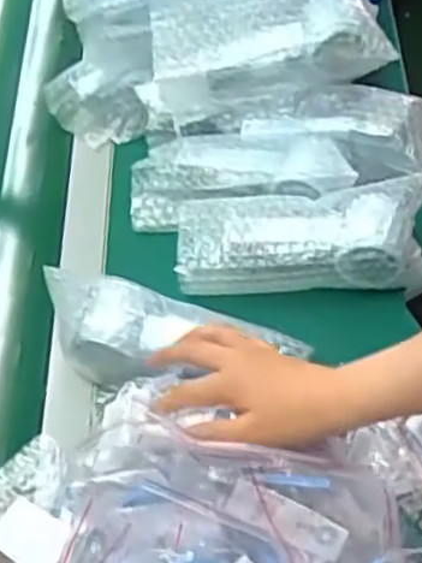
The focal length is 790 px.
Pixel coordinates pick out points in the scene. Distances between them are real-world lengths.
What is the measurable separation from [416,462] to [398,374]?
0.403 feet

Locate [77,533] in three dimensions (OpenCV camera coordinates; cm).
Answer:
(-9.4, 17.8, 54.6)

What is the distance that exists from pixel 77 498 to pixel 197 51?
404mm

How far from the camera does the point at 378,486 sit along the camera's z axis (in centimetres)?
48.6

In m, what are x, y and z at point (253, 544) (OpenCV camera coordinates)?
(0.027, 0.170, 0.493)

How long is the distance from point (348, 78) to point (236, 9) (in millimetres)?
116

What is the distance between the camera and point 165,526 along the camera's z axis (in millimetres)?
508

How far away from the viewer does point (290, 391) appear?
0.483 meters

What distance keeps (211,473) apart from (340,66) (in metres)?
0.399

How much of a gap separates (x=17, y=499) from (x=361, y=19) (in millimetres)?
488

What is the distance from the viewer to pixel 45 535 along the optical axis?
1.841ft

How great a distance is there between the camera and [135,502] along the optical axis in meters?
0.515

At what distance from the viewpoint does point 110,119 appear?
2.652ft

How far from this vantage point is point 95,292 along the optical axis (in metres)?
0.615

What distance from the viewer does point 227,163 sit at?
720 millimetres

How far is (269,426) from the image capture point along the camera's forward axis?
1.573 feet

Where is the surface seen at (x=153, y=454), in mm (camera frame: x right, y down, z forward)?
(-38, 114, 508)
